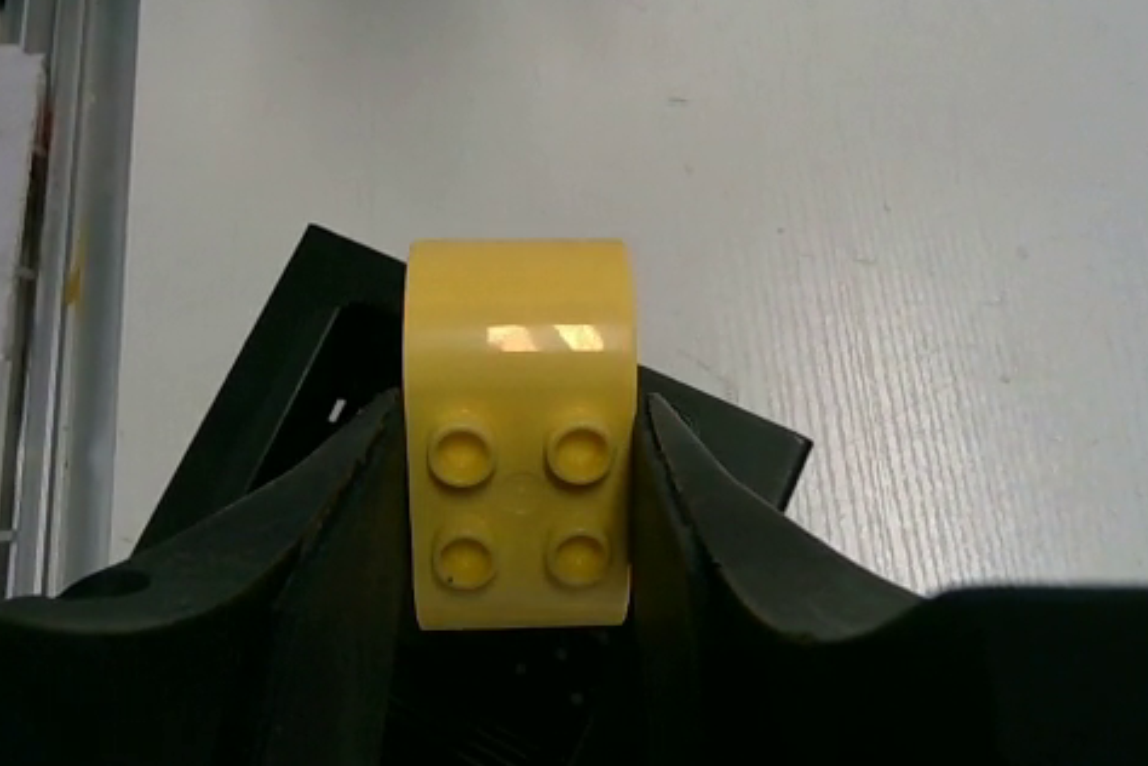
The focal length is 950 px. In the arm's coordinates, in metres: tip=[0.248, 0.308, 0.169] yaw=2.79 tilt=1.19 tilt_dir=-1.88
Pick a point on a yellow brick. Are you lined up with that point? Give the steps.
Yellow brick: at (519, 430)
Going straight down, the gripper lands at: (524, 415)
Error right in the image ~ 0.002 m
Error up in the image ~ -0.007 m
Image right, in the arm's axes = (cos(yaw), sin(yaw)) = (cos(2.79), sin(2.79)) = (-0.939, 0.344)
Image up, in the arm's axes = (-sin(yaw), cos(yaw)) = (-0.344, -0.939)
Move = error right * image right + error up * image up = 0.002 * (-0.939, 0.344) + (-0.007) * (-0.344, -0.939) = (0.001, 0.007) m
Target = tip + move = (0.248, 0.308) + (0.001, 0.007) = (0.249, 0.315) m
Length of the move = sqrt(0.001**2 + 0.007**2) = 0.007 m
Lined up (within 0.02 m)? 0.007 < 0.02, so yes
